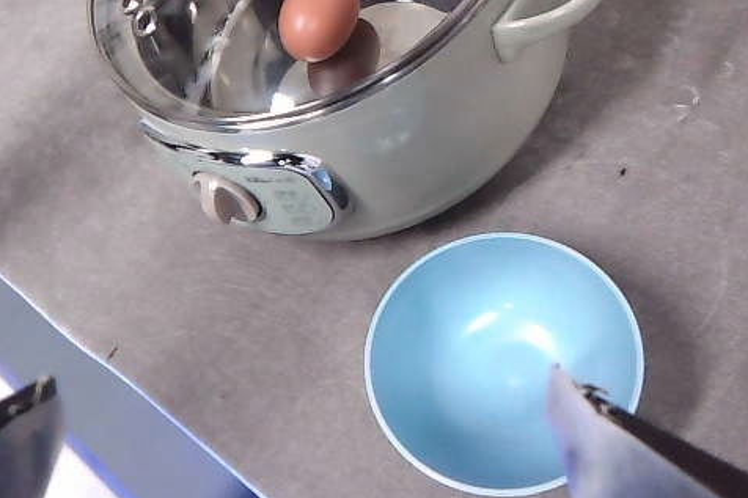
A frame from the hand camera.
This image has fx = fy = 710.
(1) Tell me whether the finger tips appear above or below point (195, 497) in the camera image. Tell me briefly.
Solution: The finger tips appear above point (195, 497) in the camera image.
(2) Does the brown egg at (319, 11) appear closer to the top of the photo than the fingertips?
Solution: Yes.
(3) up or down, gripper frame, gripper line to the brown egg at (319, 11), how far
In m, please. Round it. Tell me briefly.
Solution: Around 0.06 meters up, I think.
